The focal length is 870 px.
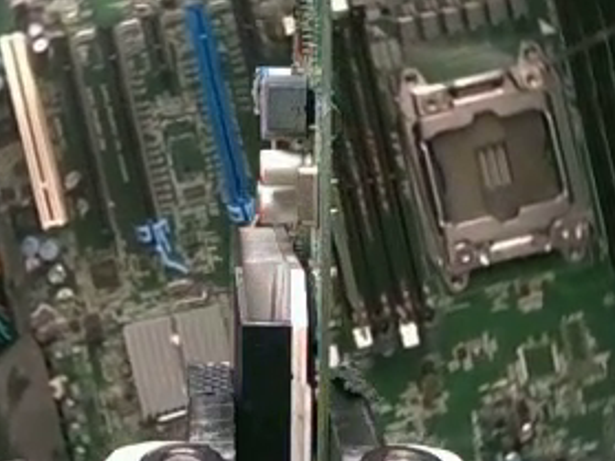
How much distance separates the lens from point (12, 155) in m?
0.378

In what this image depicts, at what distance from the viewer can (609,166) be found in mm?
407

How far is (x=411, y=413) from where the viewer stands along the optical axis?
41.2cm

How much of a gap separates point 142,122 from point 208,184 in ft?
0.133

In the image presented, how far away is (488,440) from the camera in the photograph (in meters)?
0.418

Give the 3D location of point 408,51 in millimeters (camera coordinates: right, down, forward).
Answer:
(46, -81, 391)

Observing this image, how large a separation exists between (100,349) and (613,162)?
9.77 inches

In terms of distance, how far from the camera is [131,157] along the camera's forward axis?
383 millimetres

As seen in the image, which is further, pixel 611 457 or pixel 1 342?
pixel 611 457

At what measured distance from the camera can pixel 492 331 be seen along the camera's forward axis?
0.412 m

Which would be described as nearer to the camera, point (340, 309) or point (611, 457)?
point (340, 309)

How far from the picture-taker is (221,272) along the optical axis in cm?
39.4

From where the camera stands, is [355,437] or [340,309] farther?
[340,309]

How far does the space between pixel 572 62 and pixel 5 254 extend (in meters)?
0.266

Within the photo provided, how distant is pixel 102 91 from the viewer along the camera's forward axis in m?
0.378

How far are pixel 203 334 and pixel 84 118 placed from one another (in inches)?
4.30

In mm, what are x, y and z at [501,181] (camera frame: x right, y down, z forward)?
(87, -23, 401)
